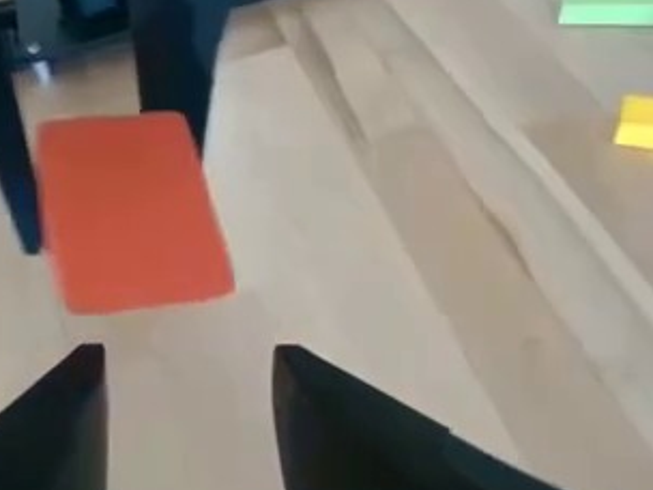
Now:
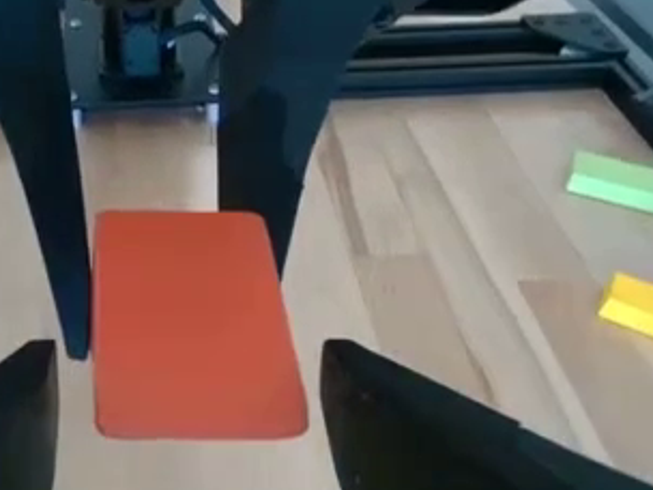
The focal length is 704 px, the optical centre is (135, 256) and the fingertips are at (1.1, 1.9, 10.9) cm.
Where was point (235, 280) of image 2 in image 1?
[161, 169]
